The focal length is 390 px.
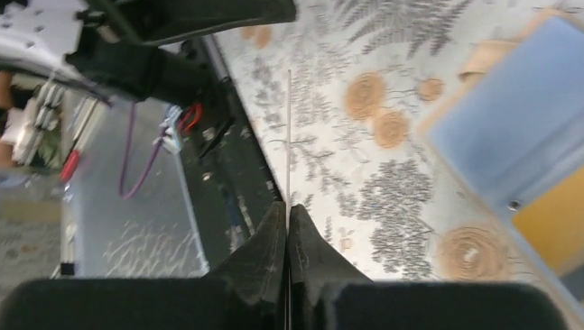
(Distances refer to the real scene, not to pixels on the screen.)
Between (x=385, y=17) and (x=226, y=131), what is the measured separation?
21.6 cm

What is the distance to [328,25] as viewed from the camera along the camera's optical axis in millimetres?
362

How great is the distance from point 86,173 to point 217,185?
50.8 cm

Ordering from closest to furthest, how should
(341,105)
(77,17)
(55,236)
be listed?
(341,105) < (77,17) < (55,236)

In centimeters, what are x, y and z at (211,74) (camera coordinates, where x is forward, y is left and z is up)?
(48.7, 10.1, 11.4)

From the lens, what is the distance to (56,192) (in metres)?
0.868

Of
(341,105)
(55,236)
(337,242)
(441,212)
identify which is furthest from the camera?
(55,236)

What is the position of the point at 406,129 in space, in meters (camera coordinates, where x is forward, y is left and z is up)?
(0.279, -0.082, 0.026)

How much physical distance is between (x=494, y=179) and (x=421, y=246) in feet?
0.204

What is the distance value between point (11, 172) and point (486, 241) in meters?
0.928

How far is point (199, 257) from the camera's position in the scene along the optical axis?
1.407ft

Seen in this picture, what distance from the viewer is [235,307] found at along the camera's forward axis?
0.123ft

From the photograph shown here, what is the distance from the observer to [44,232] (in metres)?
2.230

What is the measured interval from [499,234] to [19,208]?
2.623 meters

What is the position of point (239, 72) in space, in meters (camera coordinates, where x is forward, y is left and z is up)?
(0.456, 0.061, 0.108)

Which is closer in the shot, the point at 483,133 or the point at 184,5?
the point at 184,5

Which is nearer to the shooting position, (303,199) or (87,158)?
(303,199)

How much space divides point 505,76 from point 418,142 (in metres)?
0.068

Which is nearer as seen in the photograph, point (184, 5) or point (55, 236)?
point (184, 5)

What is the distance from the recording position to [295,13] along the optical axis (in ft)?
0.499

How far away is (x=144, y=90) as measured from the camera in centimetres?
44.0

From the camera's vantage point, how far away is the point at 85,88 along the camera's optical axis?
0.760m

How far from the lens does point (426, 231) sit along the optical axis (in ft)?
0.829
